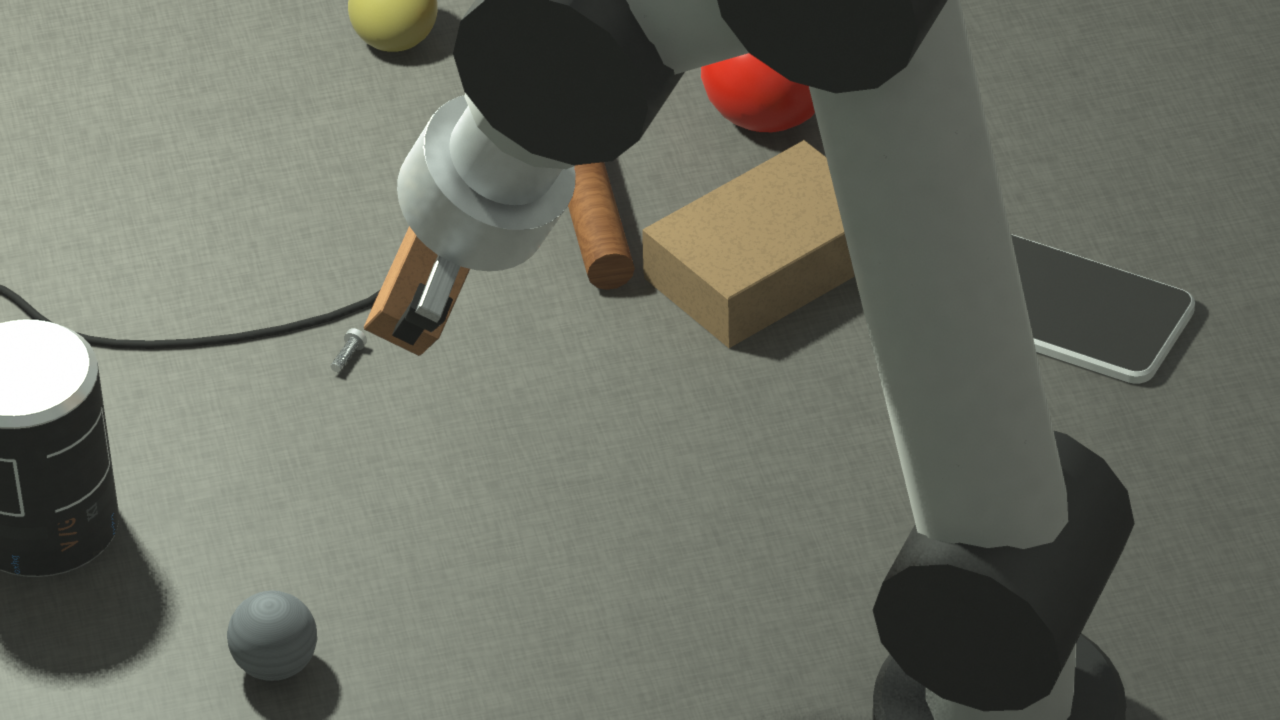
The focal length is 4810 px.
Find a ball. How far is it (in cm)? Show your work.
Location: (272, 635)
Opposite edges: (227, 636), (316, 636)
Size in the image = 316 − 227 = 89 px
True size ≈ 4.2 cm
Distance from the camera = focal length × true size / size in the image = 4810 × 4.2 / 89 = 227.0 cm
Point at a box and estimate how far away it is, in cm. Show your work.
Location: (752, 246)
Opposite edges: (718, 188), (788, 313)
Size in the image = √((788 − 718)² + (313 − 188)²) = 143 px
True size ≈ 7.7 cm
Distance from the camera = focal length × true size / size in the image = 4810 × 7.7 / 143 = 259.0 cm
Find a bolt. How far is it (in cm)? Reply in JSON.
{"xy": [351, 345], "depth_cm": 245.3}
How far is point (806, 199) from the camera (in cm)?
248.4
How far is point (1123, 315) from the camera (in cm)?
245.4
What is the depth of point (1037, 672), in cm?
213.5
